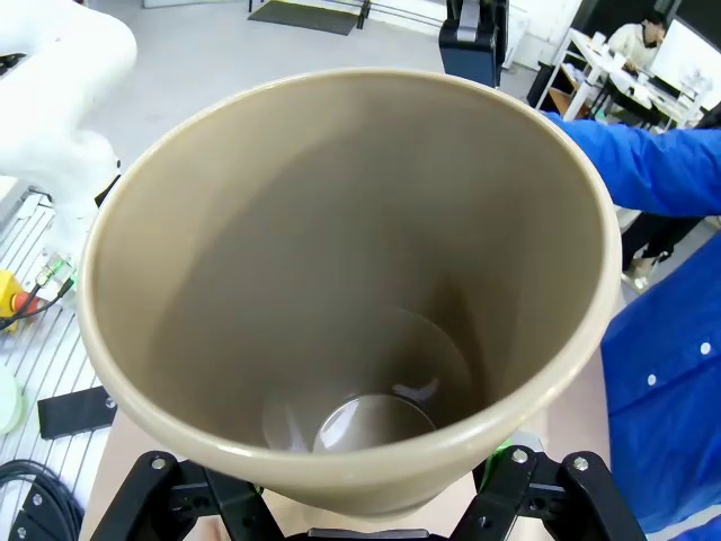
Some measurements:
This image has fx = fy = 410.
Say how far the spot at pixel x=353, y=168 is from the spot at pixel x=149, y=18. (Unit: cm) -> 394.7 cm
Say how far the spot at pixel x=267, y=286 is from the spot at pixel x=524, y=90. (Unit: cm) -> 358.6 cm
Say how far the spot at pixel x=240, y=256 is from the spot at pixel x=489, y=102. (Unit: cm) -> 8.5 cm
